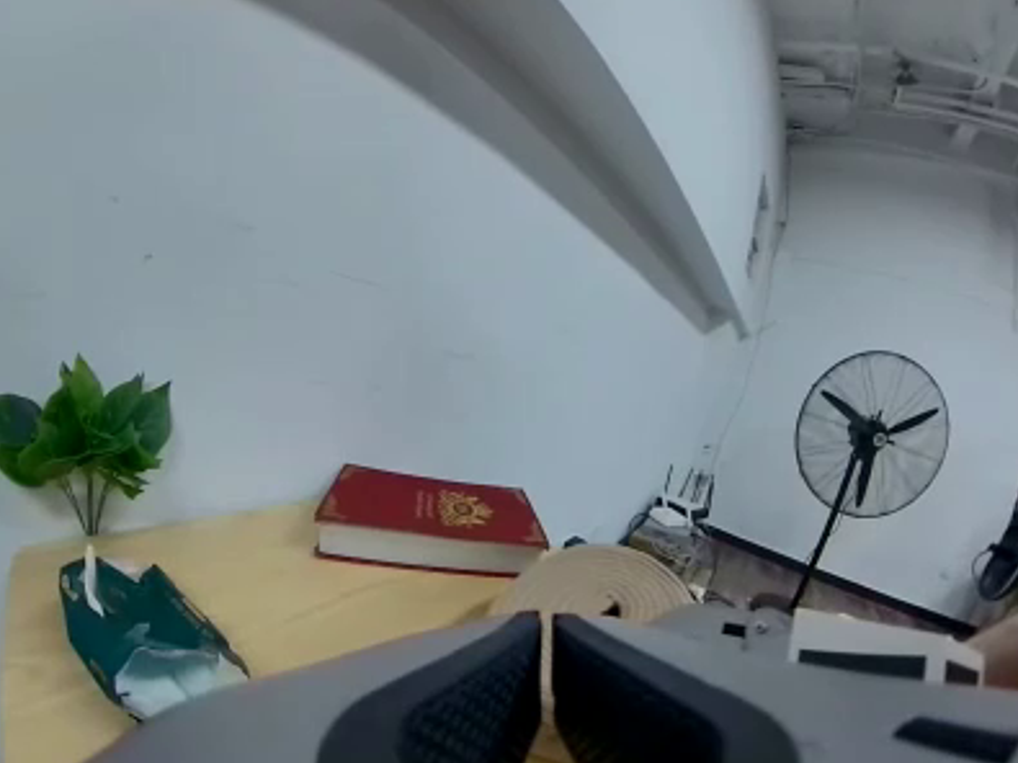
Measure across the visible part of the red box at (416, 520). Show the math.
True span ~ 27.9 cm
Edges: (318, 509), (546, 536)
Span in the image = sqrt((546 - 318)**2 + (536 - 509)**2) = 230 px
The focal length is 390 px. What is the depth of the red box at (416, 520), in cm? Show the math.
Distance from the camera = focal length * true span / span in the image = 390 * 27.9 / 230 = 47.3 cm
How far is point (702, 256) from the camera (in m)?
1.29
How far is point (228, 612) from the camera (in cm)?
27.3
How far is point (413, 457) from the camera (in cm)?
65.6
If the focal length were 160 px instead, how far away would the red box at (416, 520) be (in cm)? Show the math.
Distance from the camera = focal length * true span / span in the image = 160 * 27.9 / 230 = 19.4 cm
